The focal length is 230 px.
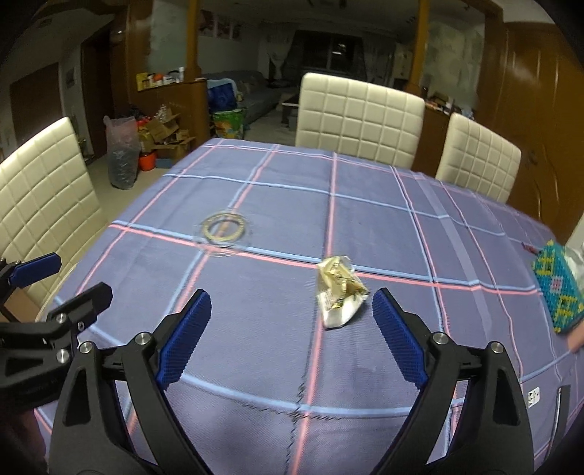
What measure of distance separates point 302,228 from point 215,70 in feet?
13.758

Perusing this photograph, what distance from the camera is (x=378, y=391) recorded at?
161mm

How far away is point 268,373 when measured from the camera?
173mm

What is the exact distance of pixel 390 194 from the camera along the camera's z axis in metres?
0.419

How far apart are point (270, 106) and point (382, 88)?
3902 millimetres

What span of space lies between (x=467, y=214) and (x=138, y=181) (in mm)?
2473

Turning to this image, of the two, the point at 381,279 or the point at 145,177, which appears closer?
the point at 381,279

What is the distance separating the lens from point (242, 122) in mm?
2467

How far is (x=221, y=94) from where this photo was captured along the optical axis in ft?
7.290

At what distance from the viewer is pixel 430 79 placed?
1539mm

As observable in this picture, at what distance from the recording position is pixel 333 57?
4.300m

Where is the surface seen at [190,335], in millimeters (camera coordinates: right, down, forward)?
(-44, 44, 83)

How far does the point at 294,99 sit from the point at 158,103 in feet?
6.730

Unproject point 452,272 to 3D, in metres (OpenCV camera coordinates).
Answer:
(0.244, 0.058, 0.274)

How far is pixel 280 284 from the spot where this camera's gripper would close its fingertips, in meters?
0.121

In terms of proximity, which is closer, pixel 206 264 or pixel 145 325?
pixel 145 325

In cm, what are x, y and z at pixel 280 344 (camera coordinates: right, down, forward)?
(-1.1, 10.4, 19.6)

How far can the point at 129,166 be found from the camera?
173.3cm

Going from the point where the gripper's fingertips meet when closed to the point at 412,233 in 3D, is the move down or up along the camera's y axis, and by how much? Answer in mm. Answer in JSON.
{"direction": "up", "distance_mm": 37}

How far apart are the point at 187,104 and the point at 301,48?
4339 mm

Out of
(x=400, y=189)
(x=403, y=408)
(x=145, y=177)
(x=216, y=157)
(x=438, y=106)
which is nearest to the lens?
(x=403, y=408)

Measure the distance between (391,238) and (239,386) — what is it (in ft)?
0.932

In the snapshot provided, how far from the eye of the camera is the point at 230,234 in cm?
30.1

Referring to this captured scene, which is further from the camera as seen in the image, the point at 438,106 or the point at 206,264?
the point at 438,106

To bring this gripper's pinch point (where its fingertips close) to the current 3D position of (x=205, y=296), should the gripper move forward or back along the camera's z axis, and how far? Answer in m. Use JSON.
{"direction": "back", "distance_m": 0.025}

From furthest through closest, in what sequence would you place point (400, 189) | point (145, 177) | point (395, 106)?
point (145, 177) > point (395, 106) > point (400, 189)

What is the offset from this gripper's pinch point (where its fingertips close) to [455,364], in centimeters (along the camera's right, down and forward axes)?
(5.6, 0.9, -7.7)
